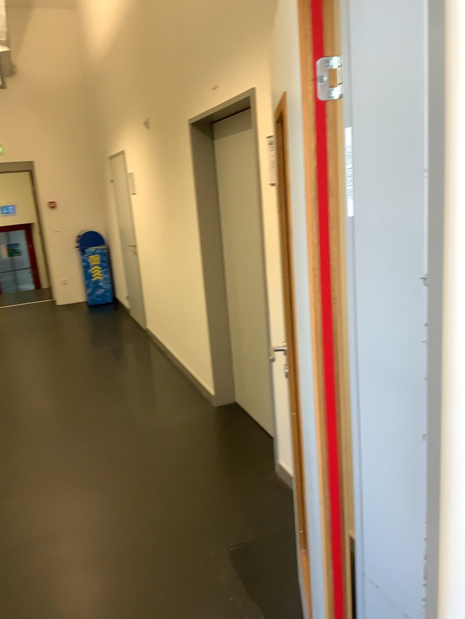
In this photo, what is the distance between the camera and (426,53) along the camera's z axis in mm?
616

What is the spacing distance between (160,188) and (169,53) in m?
1.08

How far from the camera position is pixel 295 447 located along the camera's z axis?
66.3 inches

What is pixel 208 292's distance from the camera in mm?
3674

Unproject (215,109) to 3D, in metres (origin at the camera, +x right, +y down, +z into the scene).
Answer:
(-0.09, -1.08, 2.88)

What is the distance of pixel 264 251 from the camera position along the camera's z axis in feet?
8.66

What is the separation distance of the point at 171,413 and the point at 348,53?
10.8ft

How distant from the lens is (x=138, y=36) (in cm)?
433

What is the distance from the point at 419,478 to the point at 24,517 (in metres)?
2.47

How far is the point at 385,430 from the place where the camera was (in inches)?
31.2

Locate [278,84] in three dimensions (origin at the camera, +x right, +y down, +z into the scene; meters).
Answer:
(0.11, -0.50, 1.18)

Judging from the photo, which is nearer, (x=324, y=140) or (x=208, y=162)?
(x=324, y=140)

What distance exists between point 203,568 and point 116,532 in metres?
0.51

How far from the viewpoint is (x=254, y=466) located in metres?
2.97

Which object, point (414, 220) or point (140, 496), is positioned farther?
point (140, 496)

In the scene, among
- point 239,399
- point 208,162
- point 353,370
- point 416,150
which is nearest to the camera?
point 416,150

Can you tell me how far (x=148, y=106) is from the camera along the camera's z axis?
4270 mm

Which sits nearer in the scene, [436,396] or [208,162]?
[436,396]

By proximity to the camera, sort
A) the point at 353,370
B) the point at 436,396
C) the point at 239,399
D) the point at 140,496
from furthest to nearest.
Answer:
the point at 239,399
the point at 140,496
the point at 353,370
the point at 436,396

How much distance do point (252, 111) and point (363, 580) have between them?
214cm

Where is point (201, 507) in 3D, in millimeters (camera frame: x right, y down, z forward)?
(-154, 1041, 2619)

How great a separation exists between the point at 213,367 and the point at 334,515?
9.34ft

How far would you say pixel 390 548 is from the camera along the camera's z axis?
83 cm
